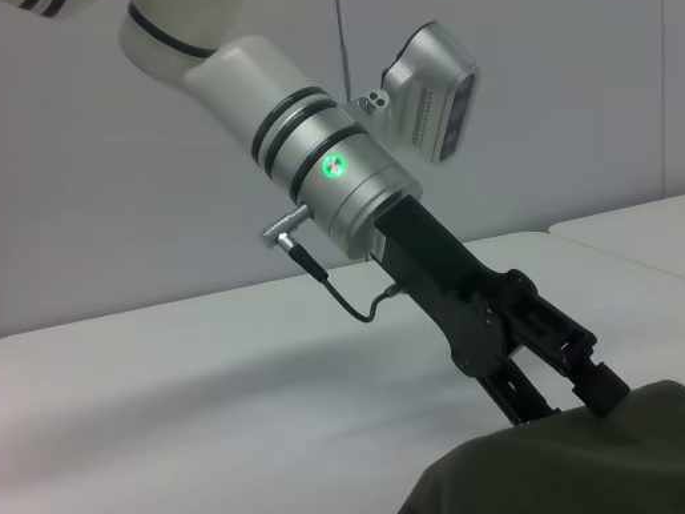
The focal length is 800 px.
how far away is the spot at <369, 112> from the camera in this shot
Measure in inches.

That's 21.0 inches.

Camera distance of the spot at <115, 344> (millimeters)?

Its depth is about 718 millimeters.

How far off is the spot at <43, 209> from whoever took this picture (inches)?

30.0 inches or so.

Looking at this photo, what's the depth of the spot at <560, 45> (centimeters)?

It's about 89.1 centimeters away.

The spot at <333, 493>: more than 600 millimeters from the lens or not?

No.

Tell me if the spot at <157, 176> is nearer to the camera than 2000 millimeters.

Yes.

